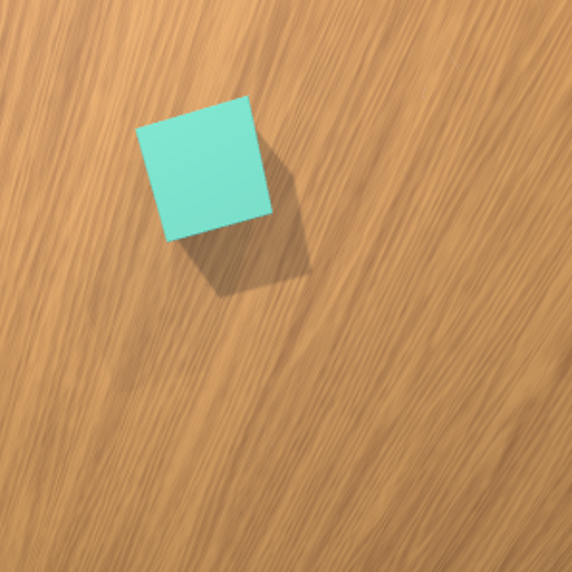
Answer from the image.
(1) how far is it the cube at column 206, row 169 to the point at column 490, row 81
(Unit: cm)
Solution: 13.5 cm
(2) Estimate the camera's range to the cube at column 206, row 169. (Unit: cm)
Solution: 21.3 cm
(3) So how far away from us is the point at column 469, row 52 in this picture (cm)?
Solution: 26.6 cm
(4) Depth of the point at column 171, row 68 from the viewer (cm)?
Solution: 24.4 cm
